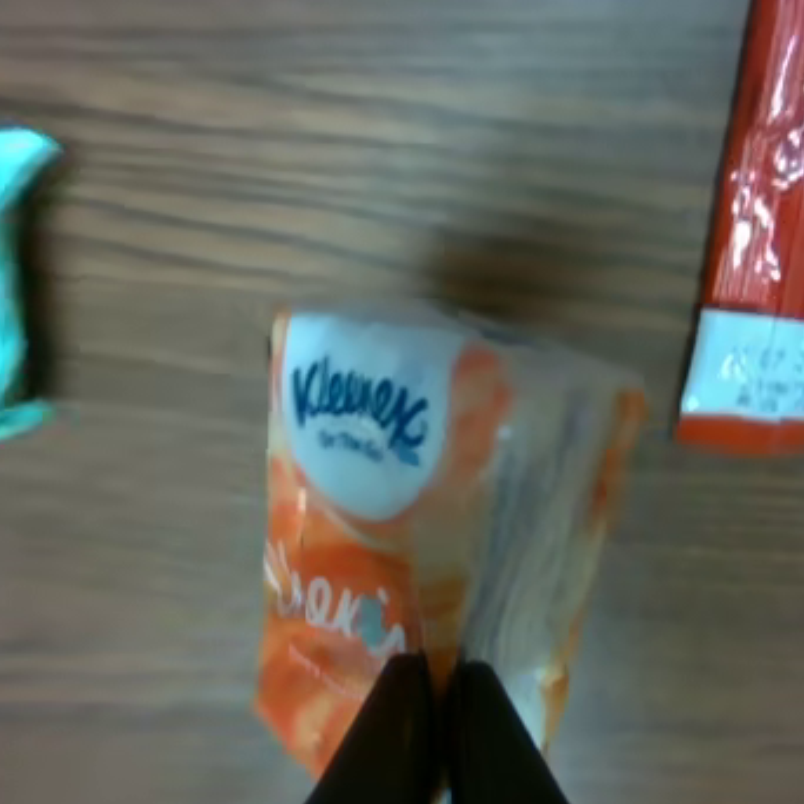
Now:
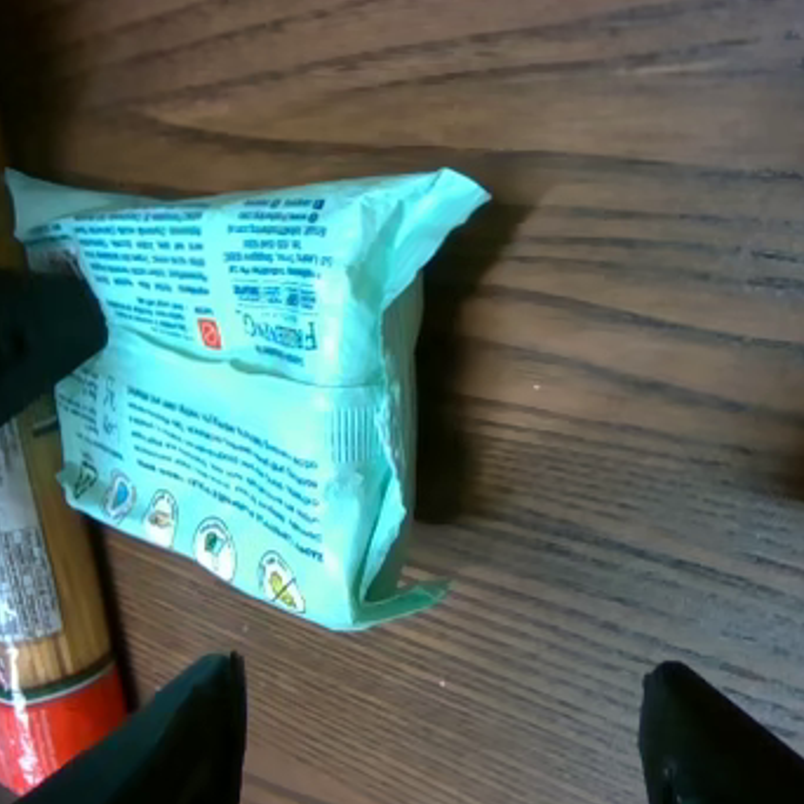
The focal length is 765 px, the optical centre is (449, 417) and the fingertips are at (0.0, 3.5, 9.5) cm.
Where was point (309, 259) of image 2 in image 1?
out of view
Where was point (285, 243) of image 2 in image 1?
out of view
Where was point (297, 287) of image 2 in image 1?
out of view
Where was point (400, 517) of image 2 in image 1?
[16, 350]
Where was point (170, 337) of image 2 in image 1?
out of view
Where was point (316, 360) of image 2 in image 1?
out of view
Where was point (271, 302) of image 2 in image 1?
out of view
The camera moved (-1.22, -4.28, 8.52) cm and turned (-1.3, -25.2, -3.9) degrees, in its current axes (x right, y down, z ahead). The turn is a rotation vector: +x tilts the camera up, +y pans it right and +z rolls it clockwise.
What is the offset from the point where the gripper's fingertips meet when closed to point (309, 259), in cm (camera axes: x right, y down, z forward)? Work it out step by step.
Match in image 1: out of view, so can't triangulate
Depth ≈ 11.4 cm
Right of the camera = (x − centre x) × depth / focal length = (309 − 449) × 11.4 / 765 = -2.1 cm
Down from the camera = (y − centre y) × depth / focal length = (259 − 417) × 11.4 / 765 = -2.4 cm
From the fingertips = (right, down, depth) − fingertips = (-2.1, -2.4, 11.4) − (0.0, 3.5, 9.5) = (-2.1, -5.9, 1.9) cm
Would closing now pinch that exact spot? no
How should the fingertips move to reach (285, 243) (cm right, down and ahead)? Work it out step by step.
Match in image 1: out of view, so can't triangulate
Depth ≈ 11.6 cm
Right of the camera = (x − centre x) × depth / focal length = (285 − 449) × 11.6 / 765 = -2.5 cm
Down from the camera = (y − centre y) × depth / focal length = (243 − 417) × 11.6 / 765 = -2.6 cm
From the fingertips = (right, down, depth) − fingertips = (-2.5, -2.6, 11.6) − (0.0, 3.5, 9.5) = (-2.5, -6.1, 2.1) cm
Would closing now pinch that exact spot? no
